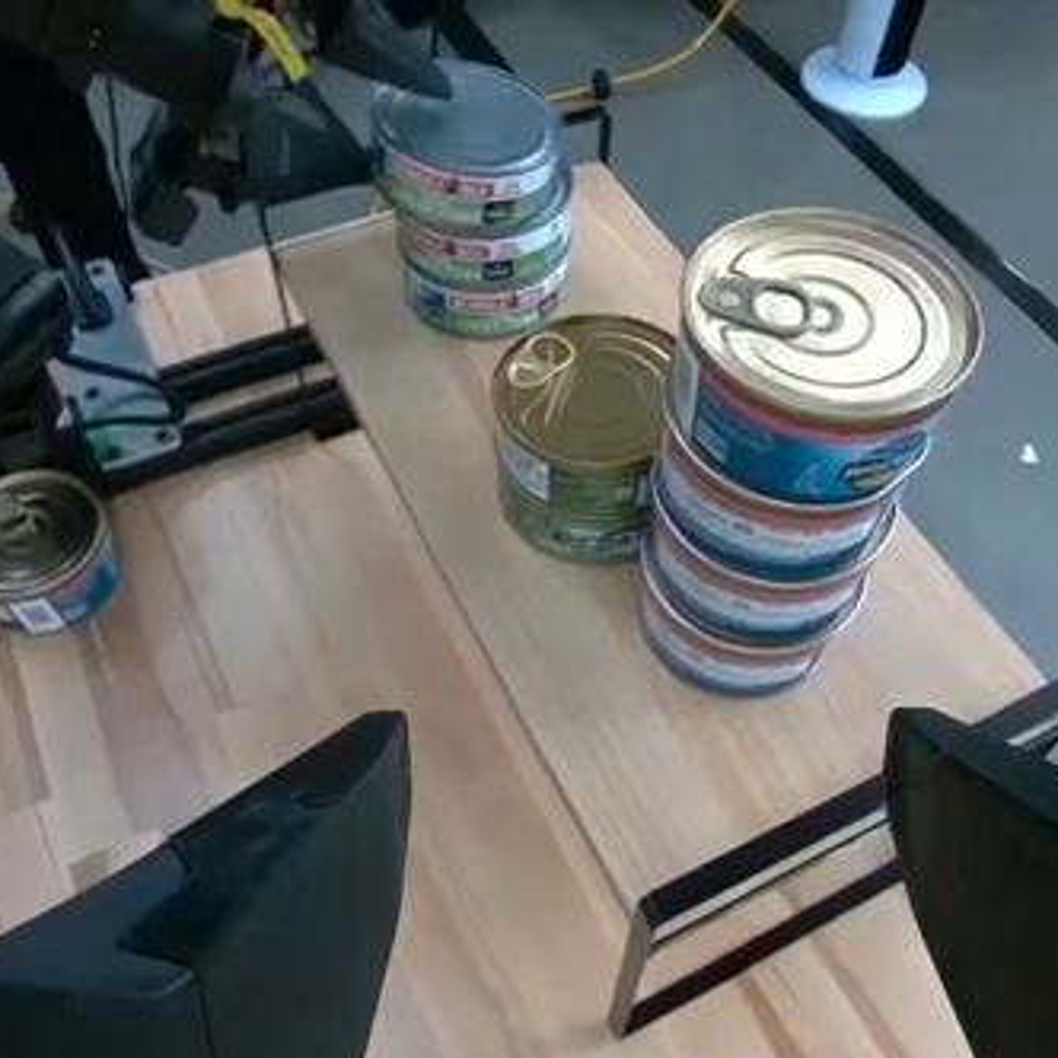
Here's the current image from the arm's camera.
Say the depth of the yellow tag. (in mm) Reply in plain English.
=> Somewhere near 399 millimeters.
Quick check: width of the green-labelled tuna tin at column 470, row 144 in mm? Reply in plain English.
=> 82 millimeters wide.
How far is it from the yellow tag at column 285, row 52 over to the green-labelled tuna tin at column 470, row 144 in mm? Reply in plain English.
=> roughly 87 millimeters
